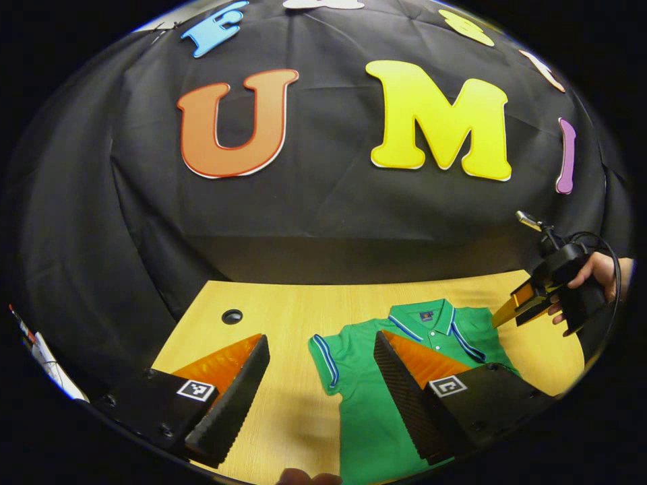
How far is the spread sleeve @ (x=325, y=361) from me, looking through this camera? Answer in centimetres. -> ~33.2 cm
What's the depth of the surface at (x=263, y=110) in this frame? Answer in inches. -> ~13.2 in
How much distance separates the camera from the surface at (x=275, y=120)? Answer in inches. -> ~13.7 in
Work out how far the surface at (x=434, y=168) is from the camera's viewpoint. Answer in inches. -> ~14.3 in
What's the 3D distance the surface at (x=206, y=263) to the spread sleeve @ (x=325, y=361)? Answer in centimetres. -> ~41.7 cm
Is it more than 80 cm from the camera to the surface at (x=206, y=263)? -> no
